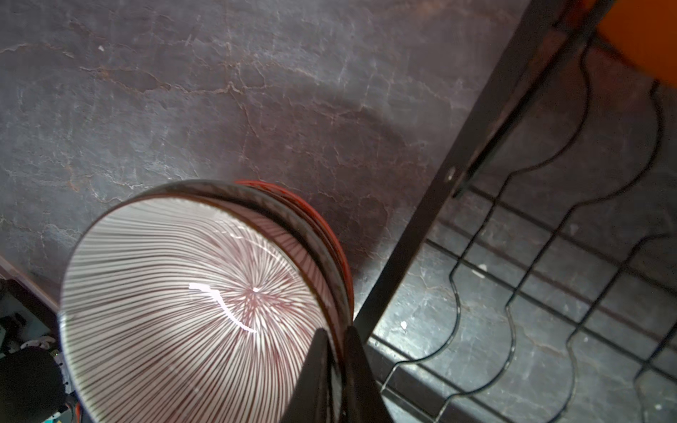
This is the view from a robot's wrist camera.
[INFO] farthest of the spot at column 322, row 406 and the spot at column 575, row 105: spot at column 575, row 105
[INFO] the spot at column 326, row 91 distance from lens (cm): 17.3
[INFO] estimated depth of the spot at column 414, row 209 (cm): 16.8
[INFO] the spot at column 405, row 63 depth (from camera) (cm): 16.3
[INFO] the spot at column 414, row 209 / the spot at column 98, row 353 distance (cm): 18.2
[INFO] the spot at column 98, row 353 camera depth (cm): 10.5
